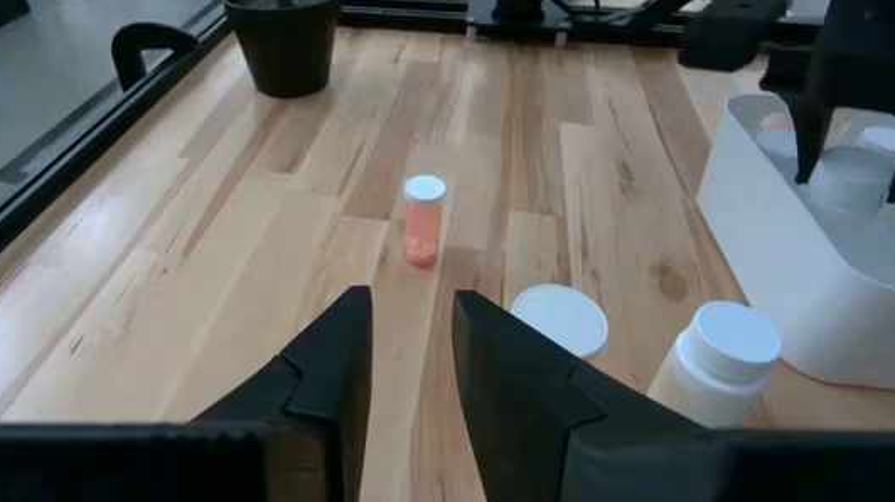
<question>The small pinkish-orange pill bottle seen at (423, 187) — depth? Round it. Use a full sentence.</question>
<answer>The distance between the lens and the small pinkish-orange pill bottle seen at (423, 187) is 35 centimeters.</answer>
<question>The gripper needs to line up with the small pinkish-orange pill bottle seen at (423, 187); what side-to-side move does that take? Round it. Use a full sentence.</question>
<answer>The side offset from the fingertips to the small pinkish-orange pill bottle seen at (423, 187) works out to 2 centimeters right.</answer>
<question>What's the remaining forward stroke to the white cap seen at (555, 309)? Round it. Use a full sentence.</question>
<answer>Projected onto the approach axis, the distance from the fingertips to the white cap seen at (555, 309) comes to 14 centimeters.</answer>
